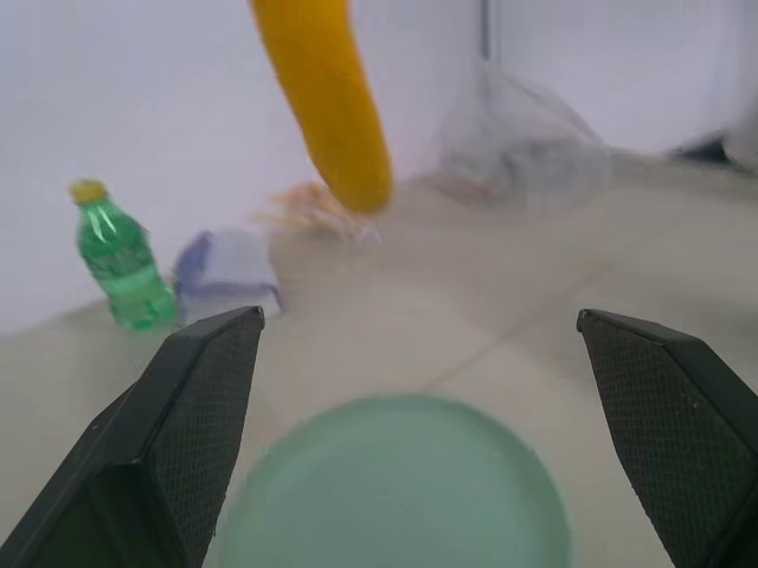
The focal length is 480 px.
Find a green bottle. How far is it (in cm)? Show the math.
Pixel: (119, 255)
Edges: (82, 180), (155, 326)
Size in pixels = √((155 − 82)² + (326 − 180)²) = 163 px
Real size ≈ 16.9 cm
Depth = focal length × real size / size in pixels = 480 × 16.9 / 163 = 49.8 cm
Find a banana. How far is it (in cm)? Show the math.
Pixel: (327, 102)
Edges: (292, 111), (369, 90)
Size in pixels = √((369 − 292)² + (111 − 90)²) = 80 px
Real size ≈ 3.5 cm
Depth = focal length × real size / size in pixels = 480 × 3.5 / 80 = 21.0 cm
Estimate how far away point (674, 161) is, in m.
0.736
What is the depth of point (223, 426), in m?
0.081
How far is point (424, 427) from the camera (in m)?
0.344
